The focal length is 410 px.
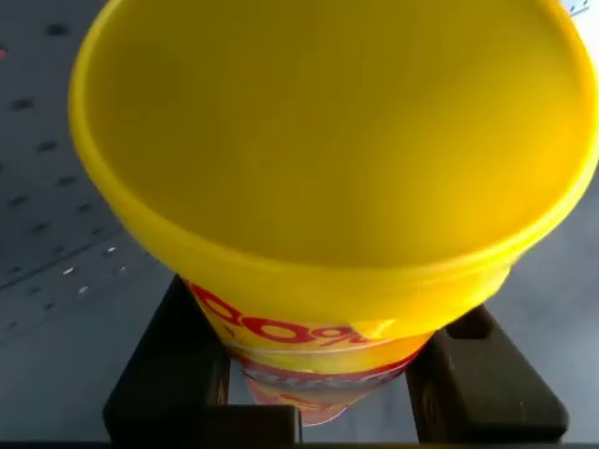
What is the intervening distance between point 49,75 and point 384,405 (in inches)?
9.64

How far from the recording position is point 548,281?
0.304 metres

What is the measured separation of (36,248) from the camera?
23.5 centimetres

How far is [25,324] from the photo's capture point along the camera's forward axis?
257 mm

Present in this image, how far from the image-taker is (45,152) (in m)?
0.205

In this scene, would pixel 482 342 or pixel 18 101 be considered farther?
pixel 18 101

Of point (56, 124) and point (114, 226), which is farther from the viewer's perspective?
point (114, 226)

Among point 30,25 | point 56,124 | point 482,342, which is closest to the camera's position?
point 482,342

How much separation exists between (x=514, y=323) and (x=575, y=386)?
0.155 ft

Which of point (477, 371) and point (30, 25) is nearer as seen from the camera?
point (477, 371)

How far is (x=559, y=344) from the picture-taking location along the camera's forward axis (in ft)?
0.902

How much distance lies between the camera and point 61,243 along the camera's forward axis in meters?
0.243

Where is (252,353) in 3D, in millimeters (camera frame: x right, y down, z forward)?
(-8, 23, 72)

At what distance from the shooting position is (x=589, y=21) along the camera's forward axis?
1.443ft

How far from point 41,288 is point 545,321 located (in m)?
0.331

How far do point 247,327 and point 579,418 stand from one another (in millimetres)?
272

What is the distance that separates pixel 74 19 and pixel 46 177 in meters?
0.084

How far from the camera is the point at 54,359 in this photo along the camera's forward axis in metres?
0.252

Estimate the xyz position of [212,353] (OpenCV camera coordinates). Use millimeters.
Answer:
(-16, 23, 74)

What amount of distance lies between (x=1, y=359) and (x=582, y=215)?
440 millimetres

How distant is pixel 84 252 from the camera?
0.257 metres

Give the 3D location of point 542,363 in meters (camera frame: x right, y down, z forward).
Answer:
(0.152, 0.088, 0.266)

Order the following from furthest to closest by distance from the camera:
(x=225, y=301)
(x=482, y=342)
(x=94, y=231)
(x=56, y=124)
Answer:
1. (x=94, y=231)
2. (x=56, y=124)
3. (x=482, y=342)
4. (x=225, y=301)
